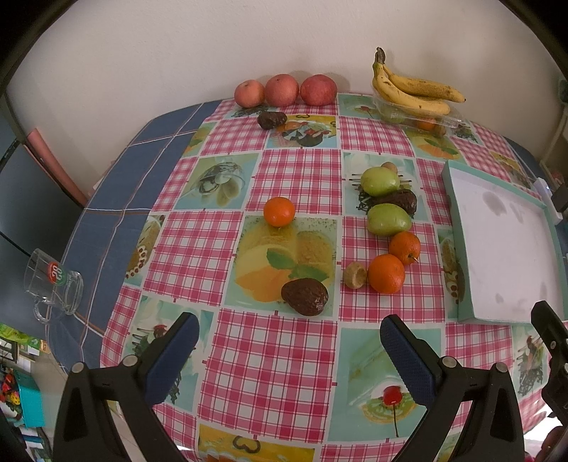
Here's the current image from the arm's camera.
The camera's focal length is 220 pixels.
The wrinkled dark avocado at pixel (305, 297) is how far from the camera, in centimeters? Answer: 19.0 centimeters
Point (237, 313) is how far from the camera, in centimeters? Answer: 21.5 centimeters
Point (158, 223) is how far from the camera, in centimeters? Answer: 28.8 centimeters
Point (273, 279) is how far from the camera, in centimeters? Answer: 23.0 centimeters
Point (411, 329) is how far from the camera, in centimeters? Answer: 18.6 centimeters
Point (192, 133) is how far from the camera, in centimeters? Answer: 40.1 centimeters
